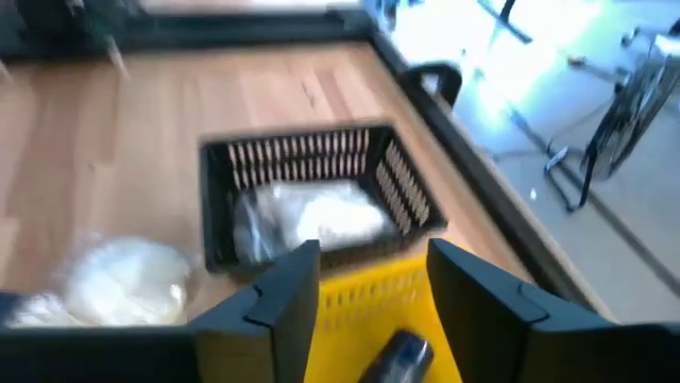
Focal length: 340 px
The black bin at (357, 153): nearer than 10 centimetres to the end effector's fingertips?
no
